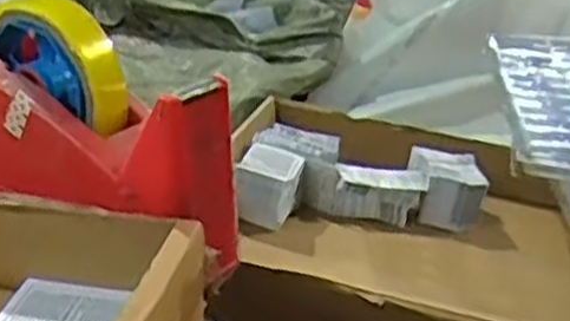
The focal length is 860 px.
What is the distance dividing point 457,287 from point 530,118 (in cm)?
16.6

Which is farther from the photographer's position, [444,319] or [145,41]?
[145,41]

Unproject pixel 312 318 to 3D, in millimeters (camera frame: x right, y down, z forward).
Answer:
(20, 115, 624)

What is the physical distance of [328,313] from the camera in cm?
61.6

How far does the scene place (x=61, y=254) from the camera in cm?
40.3

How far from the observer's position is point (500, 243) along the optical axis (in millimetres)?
837

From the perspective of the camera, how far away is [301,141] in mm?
867

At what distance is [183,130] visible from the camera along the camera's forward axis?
387 mm

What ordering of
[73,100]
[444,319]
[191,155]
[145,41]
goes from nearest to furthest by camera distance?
1. [191,155]
2. [73,100]
3. [444,319]
4. [145,41]

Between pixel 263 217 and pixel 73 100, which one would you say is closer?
pixel 73 100

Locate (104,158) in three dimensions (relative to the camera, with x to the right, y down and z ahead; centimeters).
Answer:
(-8.8, -0.1, 41.4)

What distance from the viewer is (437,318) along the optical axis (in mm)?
597

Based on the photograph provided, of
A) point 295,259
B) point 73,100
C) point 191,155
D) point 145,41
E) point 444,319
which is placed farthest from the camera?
point 145,41

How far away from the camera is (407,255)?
0.775 m

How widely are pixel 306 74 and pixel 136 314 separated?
106.4cm

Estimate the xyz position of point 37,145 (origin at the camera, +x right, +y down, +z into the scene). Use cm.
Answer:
(-12.5, -0.8, 42.7)

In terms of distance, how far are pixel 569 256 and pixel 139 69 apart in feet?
2.501

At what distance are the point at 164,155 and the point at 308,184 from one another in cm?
46.5

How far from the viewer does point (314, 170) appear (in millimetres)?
842

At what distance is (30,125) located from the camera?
427 millimetres

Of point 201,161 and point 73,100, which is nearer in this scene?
point 201,161

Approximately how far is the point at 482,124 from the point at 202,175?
0.909 m

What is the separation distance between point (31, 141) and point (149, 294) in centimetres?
13.6
